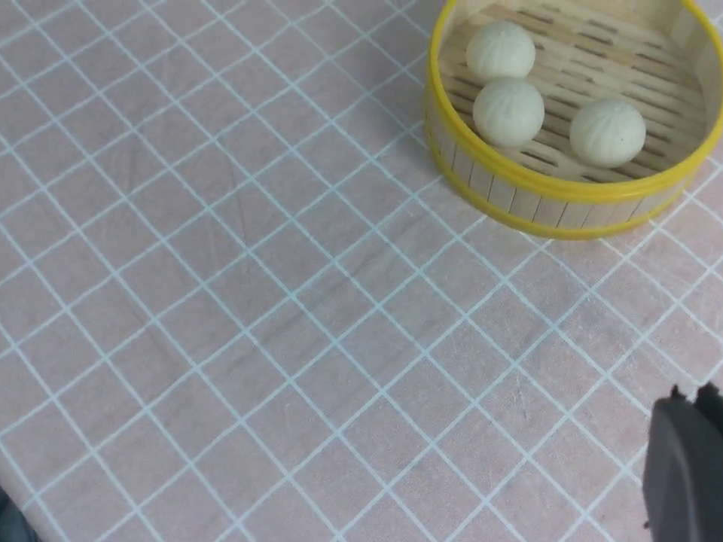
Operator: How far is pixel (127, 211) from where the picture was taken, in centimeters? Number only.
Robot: 54.5
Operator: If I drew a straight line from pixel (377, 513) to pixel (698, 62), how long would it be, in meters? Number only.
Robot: 0.411
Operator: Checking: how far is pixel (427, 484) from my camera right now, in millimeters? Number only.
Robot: 441
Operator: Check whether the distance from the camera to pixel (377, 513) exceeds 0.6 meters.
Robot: no
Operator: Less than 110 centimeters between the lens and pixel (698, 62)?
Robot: yes
